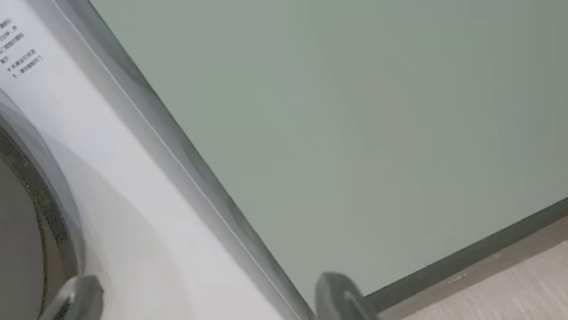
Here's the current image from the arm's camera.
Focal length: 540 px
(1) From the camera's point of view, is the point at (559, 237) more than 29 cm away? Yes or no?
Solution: yes
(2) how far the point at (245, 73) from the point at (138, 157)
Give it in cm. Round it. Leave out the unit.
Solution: 12
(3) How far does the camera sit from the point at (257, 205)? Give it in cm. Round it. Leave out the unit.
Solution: 55
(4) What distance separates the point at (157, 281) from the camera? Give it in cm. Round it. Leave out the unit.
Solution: 55
